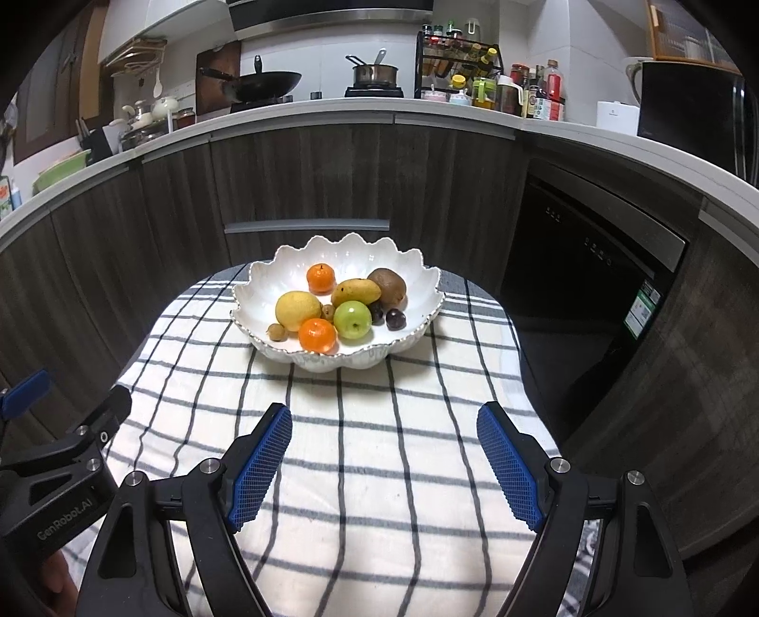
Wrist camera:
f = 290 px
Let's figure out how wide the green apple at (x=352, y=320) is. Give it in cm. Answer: It's about 4.5 centimetres across.
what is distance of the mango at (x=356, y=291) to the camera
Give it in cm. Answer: Around 36.3 centimetres.
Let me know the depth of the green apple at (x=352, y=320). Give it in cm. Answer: 34.8 centimetres from the camera.
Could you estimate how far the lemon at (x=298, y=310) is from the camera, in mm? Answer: Estimated at 348 millimetres.
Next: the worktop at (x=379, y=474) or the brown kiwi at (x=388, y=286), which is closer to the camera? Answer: The worktop is closer.
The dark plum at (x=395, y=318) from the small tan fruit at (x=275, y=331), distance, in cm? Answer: 15.4 centimetres or so.
